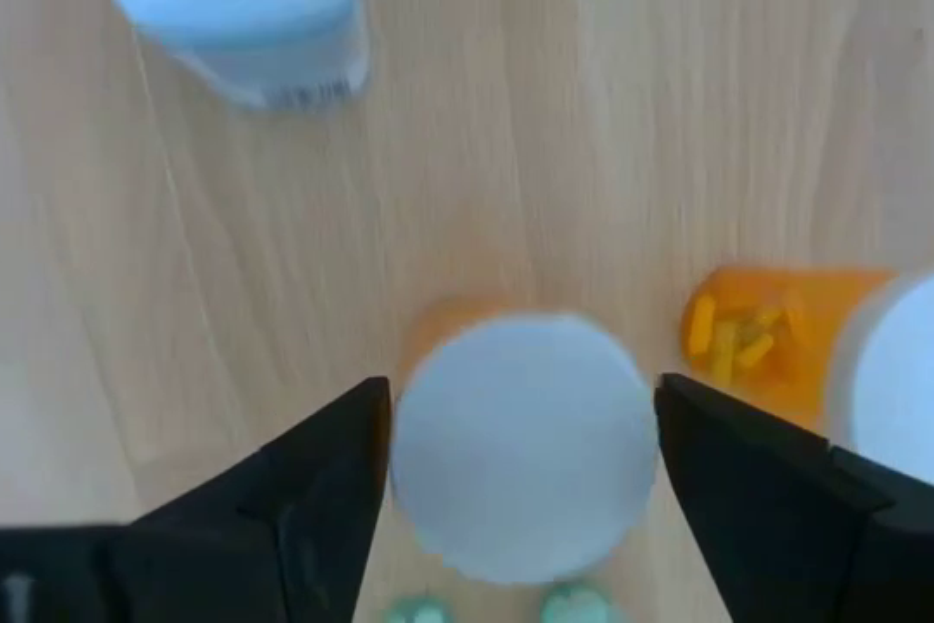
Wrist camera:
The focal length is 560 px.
Suppose the fingertips of the gripper sit at the origin. Along the camera axes, x right, y down, z forward, where is the white-capped bottle, in metres?
Answer:
-0.043, -0.063, -0.014
